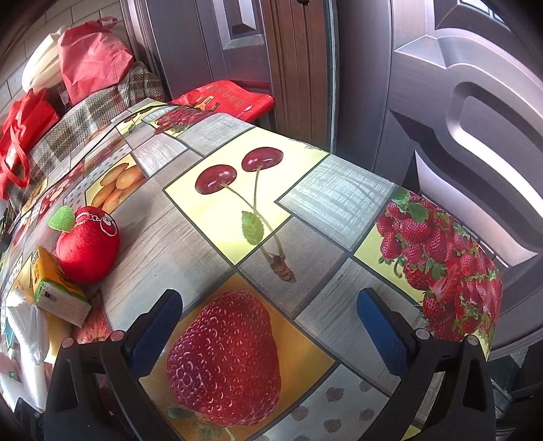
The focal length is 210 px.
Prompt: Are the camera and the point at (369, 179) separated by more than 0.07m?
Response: Yes

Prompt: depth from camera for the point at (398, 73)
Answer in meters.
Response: 0.224m

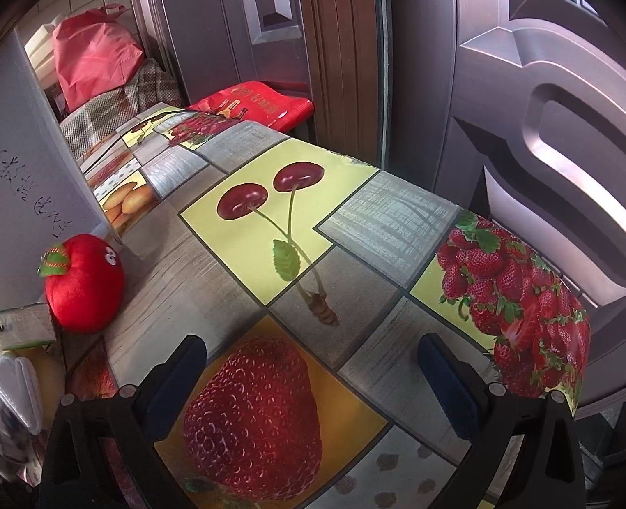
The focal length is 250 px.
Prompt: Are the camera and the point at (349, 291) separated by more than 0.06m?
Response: Yes

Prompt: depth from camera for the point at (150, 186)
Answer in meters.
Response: 0.223m

